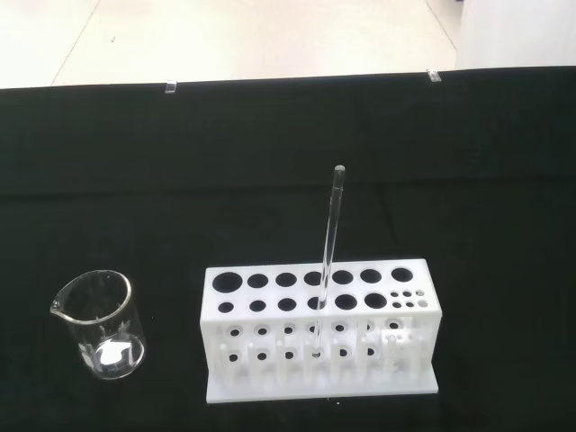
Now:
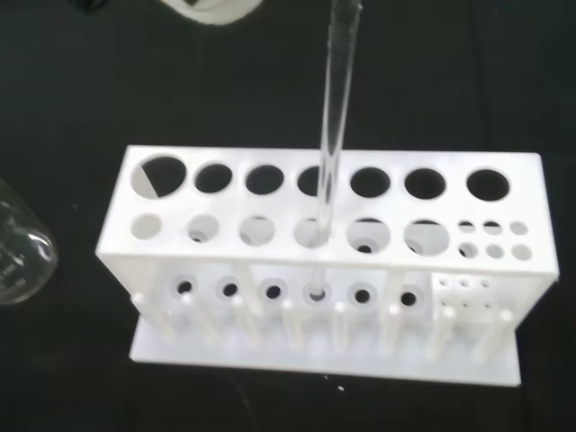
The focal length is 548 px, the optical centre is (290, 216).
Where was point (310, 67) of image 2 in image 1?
[291, 228]
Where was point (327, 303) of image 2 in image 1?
[322, 357]
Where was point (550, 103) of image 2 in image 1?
[435, 242]
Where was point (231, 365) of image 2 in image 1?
[269, 399]
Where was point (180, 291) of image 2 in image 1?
[231, 360]
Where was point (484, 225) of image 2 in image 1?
[403, 293]
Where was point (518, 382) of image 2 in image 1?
[437, 389]
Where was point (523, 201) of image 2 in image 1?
[420, 280]
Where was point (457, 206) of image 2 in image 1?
[388, 285]
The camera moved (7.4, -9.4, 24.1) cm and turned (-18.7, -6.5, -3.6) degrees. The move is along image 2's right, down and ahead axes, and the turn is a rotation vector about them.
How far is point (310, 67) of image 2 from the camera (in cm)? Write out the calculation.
Same point in image 1: (291, 228)
Lens distortion: small
Corrected for the turn = (291, 228) rotated by (18.7, 6.5, 3.6) degrees = (361, 45)
Disparity in x = 361 - 310 = 51 px
Pixels from centre = 361 - 290 = 71 px
Depth = (focal length * move right - pixels from centre * move ahead) / disparity = (548 * 7.4 - 71 * 24.1) / 51 = (4055.2 - 1711.1) / 51 = 2344.1 / 51 = 46.0 cm
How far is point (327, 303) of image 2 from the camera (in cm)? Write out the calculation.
Same point in image 1: (322, 357)
Lens distortion: small
Corrected for the turn = (322, 357) rotated by (18.7, 6.5, 3.6) degrees = (380, 179)
Disparity in y = 179 - 303 = -124 px
Pixels from centre = 179 - 216 = -37 px
Depth = (focal length * move down - pixels from centre * move ahead) / disparity = (548 * (-9.4) - (-37) * 24.1) / (-124) = (-5151.2 - (-891.7)) / (-124) = -4259.5 / (-124) = 34.4 cm
